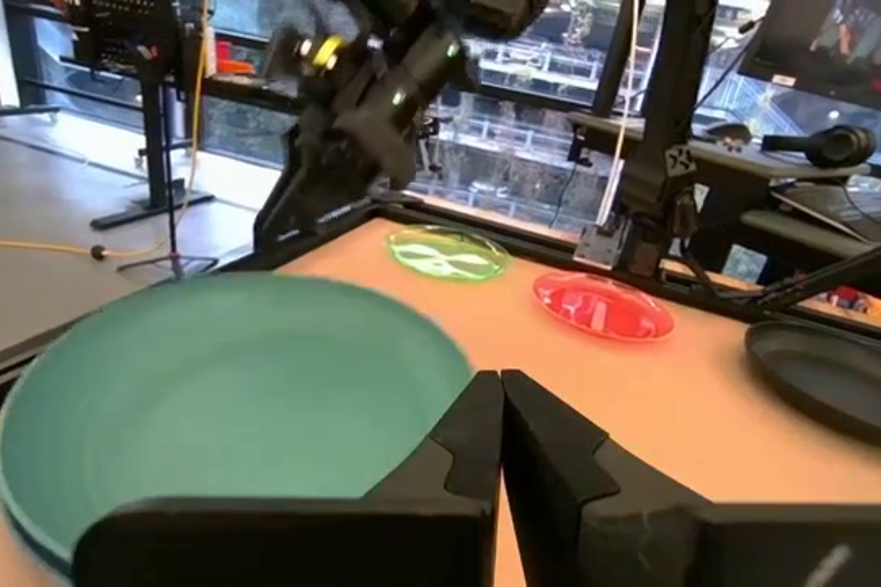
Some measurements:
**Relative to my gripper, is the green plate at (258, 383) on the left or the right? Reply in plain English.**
To center on the green plate at (258, 383), the arm must translate left.

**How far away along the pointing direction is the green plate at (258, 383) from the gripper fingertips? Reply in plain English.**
Measured along the approach axis, the fingertips are short of the green plate at (258, 383) by 8.5 inches.

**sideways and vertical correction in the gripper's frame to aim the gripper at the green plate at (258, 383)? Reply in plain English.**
To center the green plate at (258, 383) on the tool axis, the gripper moves 5.4 inches to the left and 4.7 inches down.

